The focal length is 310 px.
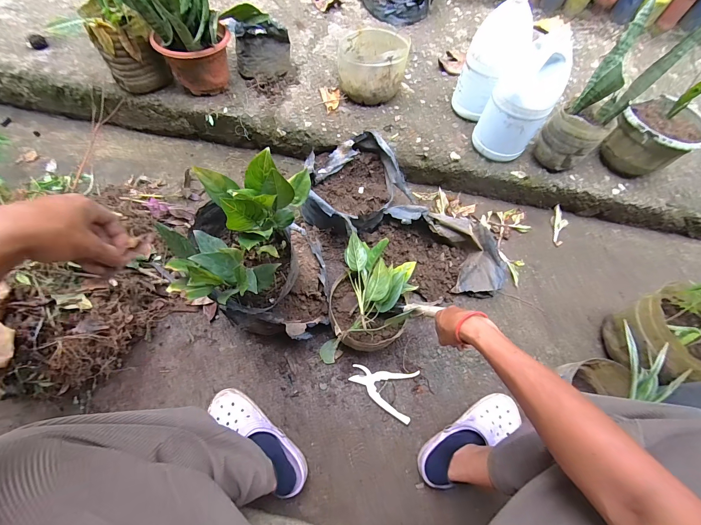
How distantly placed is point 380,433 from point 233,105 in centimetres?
95.7

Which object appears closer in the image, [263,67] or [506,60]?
[506,60]

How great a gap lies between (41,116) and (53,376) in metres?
0.910

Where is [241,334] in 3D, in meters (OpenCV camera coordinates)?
(-0.266, 0.177, 0.756)

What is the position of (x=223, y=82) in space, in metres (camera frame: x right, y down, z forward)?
(-0.371, -0.528, 0.906)

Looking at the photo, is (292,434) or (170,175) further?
(170,175)

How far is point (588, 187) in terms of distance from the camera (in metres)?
0.892

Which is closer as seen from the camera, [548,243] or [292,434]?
[292,434]

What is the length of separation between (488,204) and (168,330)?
962mm

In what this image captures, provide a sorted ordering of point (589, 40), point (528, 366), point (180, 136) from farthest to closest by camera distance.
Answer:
point (589, 40)
point (180, 136)
point (528, 366)

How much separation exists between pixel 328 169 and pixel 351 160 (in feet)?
0.227

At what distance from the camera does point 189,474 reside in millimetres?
344

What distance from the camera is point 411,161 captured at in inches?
36.06

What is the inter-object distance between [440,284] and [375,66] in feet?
2.067

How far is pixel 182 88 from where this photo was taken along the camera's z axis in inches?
36.25

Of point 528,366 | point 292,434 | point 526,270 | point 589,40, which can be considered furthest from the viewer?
point 589,40

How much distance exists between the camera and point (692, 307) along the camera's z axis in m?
0.705

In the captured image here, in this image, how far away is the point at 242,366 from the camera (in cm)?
72.5

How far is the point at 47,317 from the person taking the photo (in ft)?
1.969

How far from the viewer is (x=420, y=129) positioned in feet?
3.091

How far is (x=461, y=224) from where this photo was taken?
80.2 centimetres

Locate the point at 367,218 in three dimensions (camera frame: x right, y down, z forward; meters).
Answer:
(0.045, -0.113, 0.799)

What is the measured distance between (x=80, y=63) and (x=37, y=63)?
0.366 ft
